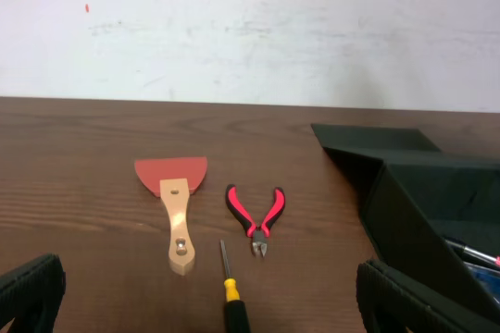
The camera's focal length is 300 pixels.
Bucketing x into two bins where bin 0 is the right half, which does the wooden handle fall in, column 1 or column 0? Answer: column 1
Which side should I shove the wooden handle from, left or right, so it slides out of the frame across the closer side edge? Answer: right
